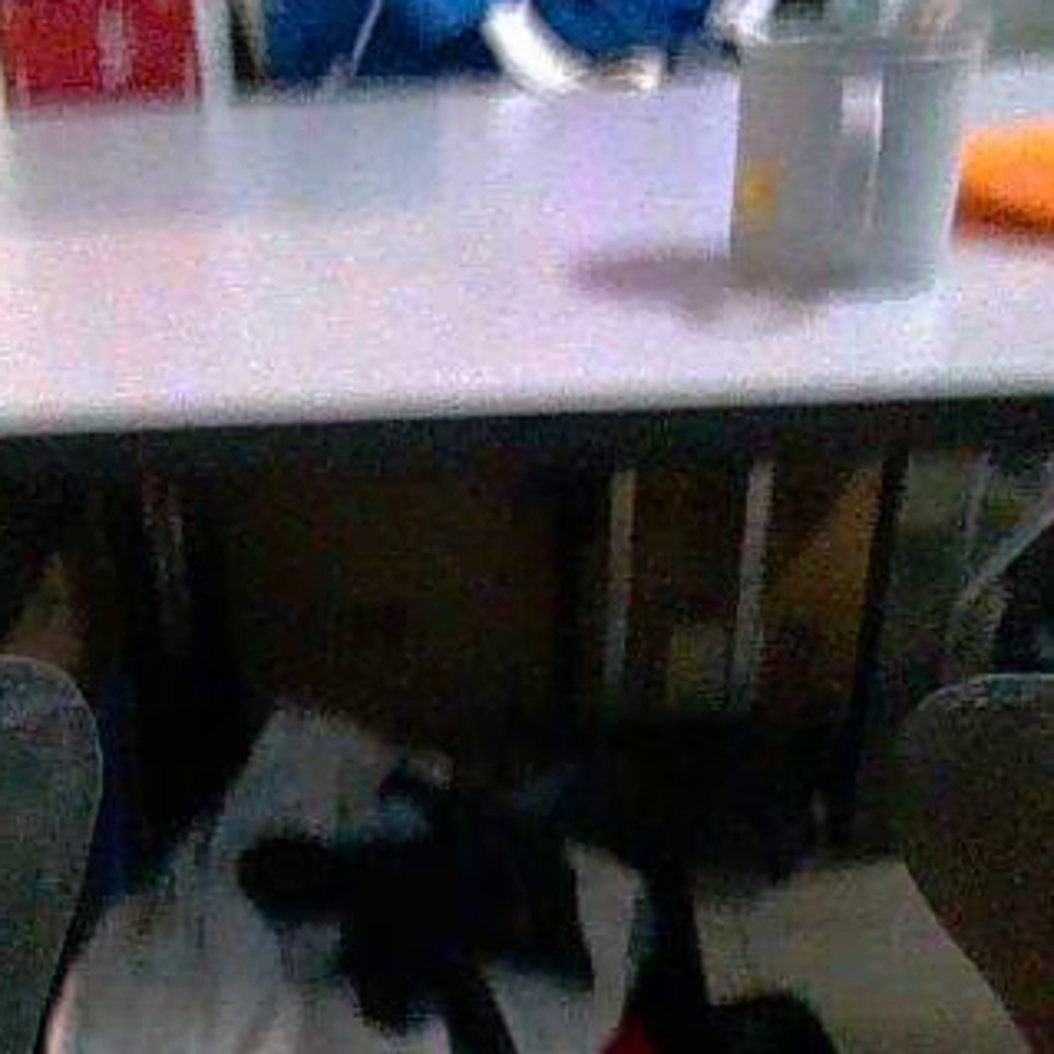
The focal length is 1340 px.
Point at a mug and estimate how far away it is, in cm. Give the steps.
Location: (854, 147)
Endpoints: (737, 152), (954, 164)
Size in the image = √((954 − 737)² + (164 − 152)²) = 217 px
Actual size ≈ 7.0 cm
Depth = focal length × actual size ÷ size in the image = 1340 × 7.0 ÷ 217 = 43.2 cm
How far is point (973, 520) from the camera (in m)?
1.060
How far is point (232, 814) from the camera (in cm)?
90.4
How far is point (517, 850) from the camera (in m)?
0.881
